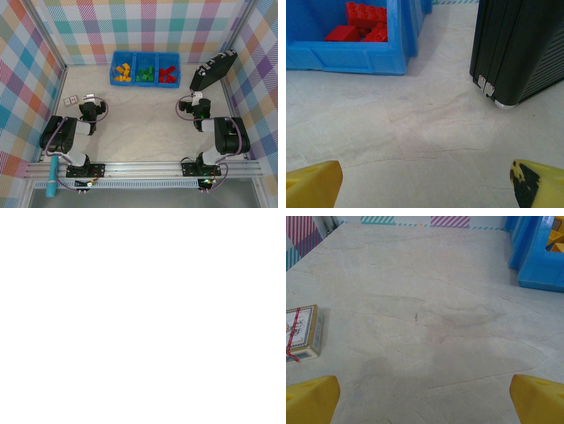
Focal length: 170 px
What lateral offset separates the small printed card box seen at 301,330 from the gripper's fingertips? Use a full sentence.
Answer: The lateral move that lines the hand up with the small printed card box seen at 301,330 is 0.121 m to the left.
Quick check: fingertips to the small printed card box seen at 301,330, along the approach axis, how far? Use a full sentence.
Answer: The remaining forward travel before the fingers are even with the small printed card box seen at 301,330 is 0.079 m.
